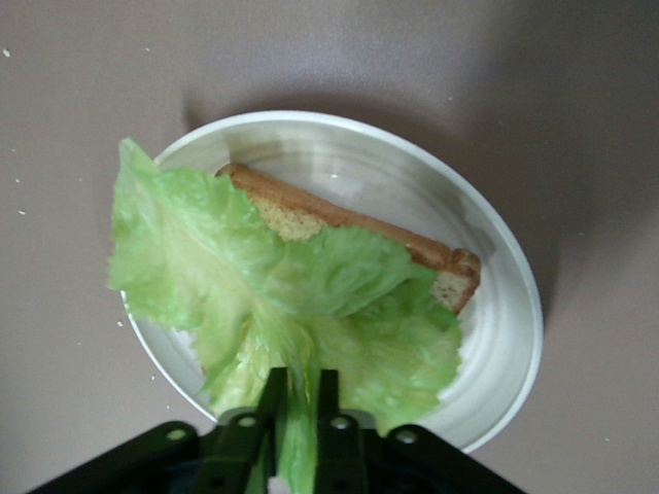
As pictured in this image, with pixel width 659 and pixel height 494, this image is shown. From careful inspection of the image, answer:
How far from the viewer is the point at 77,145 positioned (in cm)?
21.0

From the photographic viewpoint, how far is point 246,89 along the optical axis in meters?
0.17

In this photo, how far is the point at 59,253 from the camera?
25.6 cm

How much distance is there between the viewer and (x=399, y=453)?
10.3 centimetres

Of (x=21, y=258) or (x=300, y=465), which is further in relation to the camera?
(x=21, y=258)

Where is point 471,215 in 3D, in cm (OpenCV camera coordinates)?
(5.2, -1.2, 15.0)

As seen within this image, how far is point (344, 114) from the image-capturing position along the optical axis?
16.5 centimetres

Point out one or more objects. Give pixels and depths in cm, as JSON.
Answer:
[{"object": "slice", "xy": [341, 222], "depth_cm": 16.5}, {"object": "leaf", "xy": [267, 277], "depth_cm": 15.3}, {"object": "plate", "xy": [495, 309], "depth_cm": 16.5}]

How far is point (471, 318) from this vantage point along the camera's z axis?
0.566 ft

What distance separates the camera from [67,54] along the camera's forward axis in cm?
18.7

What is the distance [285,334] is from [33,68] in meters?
0.18

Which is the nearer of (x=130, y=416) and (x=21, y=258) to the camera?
(x=21, y=258)

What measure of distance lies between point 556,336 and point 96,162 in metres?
0.25

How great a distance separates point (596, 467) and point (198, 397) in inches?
9.30

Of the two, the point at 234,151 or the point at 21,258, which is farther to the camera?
the point at 21,258

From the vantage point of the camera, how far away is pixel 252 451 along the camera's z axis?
0.10 metres

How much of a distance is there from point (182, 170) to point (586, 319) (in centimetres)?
18.2

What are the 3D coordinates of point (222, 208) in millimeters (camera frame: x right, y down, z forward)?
(-40, -15, 147)
